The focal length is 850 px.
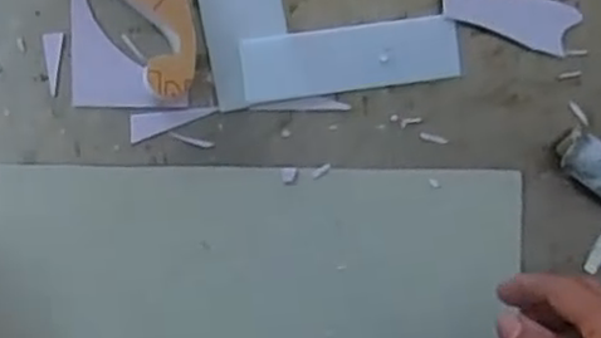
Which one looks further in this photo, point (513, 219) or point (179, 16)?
point (513, 219)

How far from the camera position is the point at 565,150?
55.1 centimetres

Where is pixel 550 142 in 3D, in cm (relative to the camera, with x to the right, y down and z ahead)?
(14.8, -1.7, 55.5)

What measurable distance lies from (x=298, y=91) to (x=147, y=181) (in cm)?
10.8

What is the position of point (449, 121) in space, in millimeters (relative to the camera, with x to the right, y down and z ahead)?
(89, -30, 547)

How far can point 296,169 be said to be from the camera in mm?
530

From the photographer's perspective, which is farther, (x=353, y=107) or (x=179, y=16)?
(x=353, y=107)

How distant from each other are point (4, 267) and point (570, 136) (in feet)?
1.168

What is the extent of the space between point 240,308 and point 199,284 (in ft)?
0.096

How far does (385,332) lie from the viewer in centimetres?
54.1

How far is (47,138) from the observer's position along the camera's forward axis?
1.677ft

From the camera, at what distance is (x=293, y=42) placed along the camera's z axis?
1.705 ft

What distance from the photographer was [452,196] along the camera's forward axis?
549mm

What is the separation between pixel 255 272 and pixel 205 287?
0.033 m

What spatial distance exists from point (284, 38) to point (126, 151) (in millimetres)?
119

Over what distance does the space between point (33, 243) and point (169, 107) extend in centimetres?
12.0

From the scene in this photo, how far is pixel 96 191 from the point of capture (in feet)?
1.705

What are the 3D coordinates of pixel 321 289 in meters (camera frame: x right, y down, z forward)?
(0.011, 0.074, 0.534)

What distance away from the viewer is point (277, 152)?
1.734ft

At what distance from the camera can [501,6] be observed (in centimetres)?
54.6
